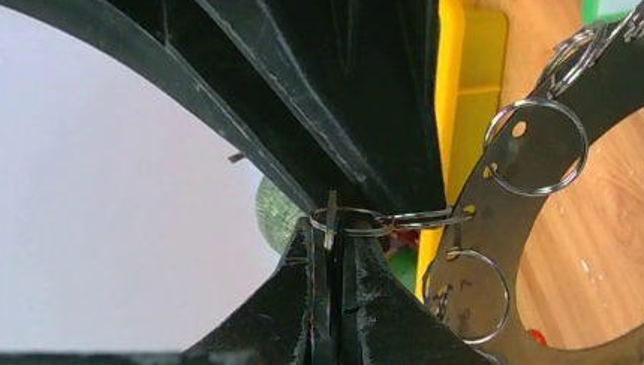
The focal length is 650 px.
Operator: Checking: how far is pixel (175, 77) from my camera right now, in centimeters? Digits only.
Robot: 14.9
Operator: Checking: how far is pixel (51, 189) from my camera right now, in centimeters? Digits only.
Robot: 83.4
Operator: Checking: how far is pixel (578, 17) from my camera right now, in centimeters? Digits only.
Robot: 38.3
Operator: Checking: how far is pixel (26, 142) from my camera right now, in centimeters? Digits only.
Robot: 84.6
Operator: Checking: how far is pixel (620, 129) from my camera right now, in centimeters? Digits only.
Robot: 37.0
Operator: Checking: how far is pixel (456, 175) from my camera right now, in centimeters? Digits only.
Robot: 45.5
